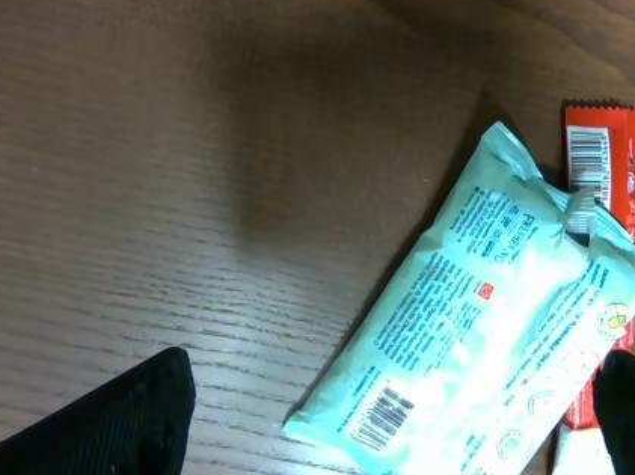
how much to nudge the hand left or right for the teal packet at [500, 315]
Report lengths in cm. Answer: 3.7 cm right
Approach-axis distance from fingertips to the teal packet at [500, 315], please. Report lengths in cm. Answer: 5.9 cm
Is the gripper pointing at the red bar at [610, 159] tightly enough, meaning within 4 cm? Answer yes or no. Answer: No
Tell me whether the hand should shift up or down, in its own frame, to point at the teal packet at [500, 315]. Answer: Down
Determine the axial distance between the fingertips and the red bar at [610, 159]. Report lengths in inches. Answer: 4.0 in
